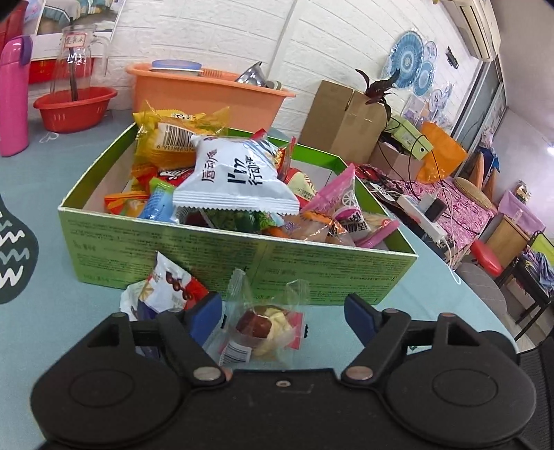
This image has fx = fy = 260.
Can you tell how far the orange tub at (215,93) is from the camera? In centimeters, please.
Approximately 34.8 cm.
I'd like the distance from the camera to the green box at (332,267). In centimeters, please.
It's roughly 18.0 cm from the lens.
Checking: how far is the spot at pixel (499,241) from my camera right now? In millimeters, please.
Estimated at 1725 mm.
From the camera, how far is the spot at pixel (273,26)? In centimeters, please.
51.7 cm, roughly.
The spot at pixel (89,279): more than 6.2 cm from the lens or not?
yes
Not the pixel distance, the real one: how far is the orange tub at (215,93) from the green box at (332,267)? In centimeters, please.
32.9 cm or so.
